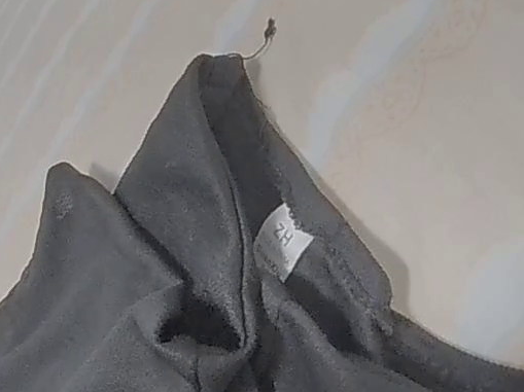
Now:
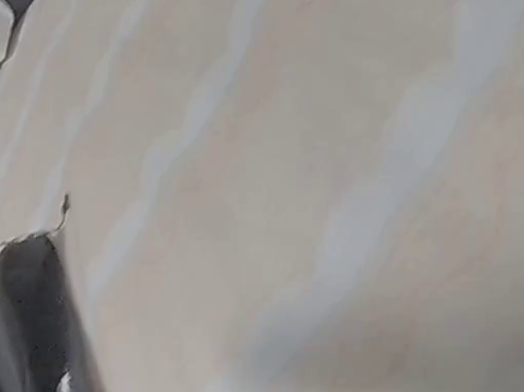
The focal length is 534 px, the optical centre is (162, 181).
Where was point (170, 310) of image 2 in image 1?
[480, 101]
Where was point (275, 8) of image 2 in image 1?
out of view
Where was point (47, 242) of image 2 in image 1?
[241, 67]
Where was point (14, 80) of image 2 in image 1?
out of view
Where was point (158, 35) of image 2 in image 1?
out of view
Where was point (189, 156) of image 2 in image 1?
out of view
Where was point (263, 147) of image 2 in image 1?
out of view
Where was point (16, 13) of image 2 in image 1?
out of view
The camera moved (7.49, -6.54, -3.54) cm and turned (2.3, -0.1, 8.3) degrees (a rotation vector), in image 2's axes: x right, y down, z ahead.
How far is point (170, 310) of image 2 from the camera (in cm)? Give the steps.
In image 1: (480, 101)
Lens distortion: too large to triangulate
Depth by eye ≈ 15.9 cm
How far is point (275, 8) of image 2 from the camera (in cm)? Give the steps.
In image 1: out of view, so can't triangulate
Depth by eye ≈ 15.4 cm
